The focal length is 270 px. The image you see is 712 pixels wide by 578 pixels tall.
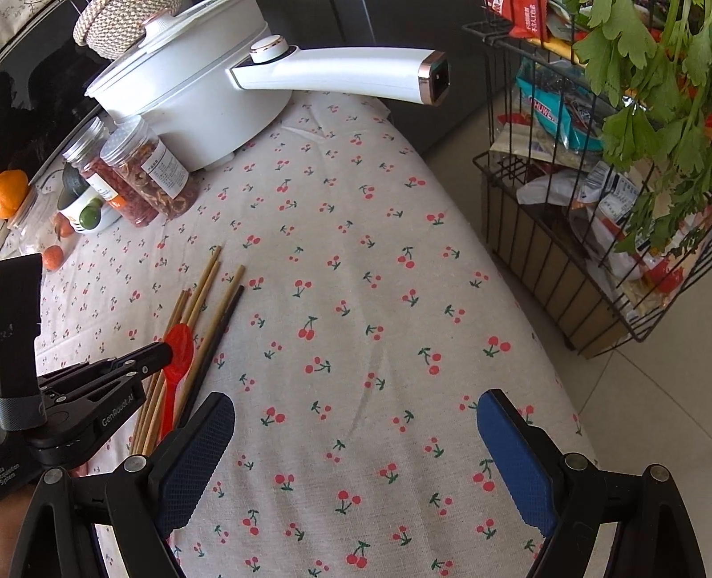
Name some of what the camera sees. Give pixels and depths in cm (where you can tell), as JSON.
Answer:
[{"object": "pale tiled floor", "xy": [645, 423]}, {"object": "black wire rack", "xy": [579, 249]}, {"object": "long handle", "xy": [341, 72], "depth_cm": 20.6}]

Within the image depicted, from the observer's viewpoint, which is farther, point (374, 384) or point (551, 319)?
point (551, 319)

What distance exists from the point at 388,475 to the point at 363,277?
13.7 centimetres

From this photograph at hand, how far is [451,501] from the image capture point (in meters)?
0.155

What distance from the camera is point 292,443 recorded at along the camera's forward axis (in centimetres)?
19.6

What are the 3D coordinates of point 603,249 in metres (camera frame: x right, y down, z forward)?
(0.260, -0.053, 0.271)

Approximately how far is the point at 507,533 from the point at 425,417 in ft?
0.296

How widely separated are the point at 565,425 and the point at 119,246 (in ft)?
1.635

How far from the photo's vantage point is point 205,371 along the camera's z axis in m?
0.235

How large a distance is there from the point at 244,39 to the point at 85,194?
27.7cm

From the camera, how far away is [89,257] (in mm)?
357

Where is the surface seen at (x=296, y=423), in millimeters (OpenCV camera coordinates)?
(-40, 82, 201)

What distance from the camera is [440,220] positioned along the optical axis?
0.243 m

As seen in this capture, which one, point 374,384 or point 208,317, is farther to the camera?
point 208,317

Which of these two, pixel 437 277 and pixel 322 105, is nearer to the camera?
pixel 437 277

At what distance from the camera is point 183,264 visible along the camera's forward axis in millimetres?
294

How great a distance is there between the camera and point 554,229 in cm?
33.0

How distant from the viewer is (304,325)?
0.233 metres
